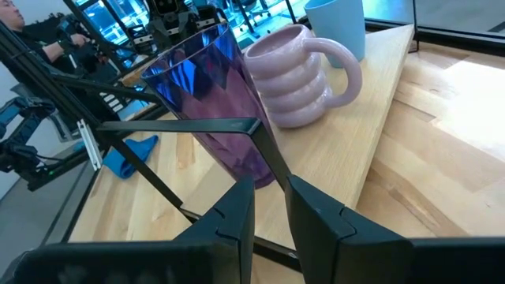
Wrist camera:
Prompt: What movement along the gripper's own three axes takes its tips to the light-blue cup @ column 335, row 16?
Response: Right: 10.1 cm, up: 9.2 cm, forward: 28.1 cm.

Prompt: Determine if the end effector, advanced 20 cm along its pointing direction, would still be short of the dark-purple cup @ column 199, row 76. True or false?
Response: False.

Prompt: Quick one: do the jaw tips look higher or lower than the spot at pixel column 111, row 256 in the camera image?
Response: Higher.

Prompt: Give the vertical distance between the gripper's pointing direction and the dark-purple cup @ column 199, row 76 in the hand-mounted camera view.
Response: Up: 3.4 cm.

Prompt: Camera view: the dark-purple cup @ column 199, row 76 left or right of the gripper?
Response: Left.

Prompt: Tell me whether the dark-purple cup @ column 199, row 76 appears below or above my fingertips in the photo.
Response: Above.

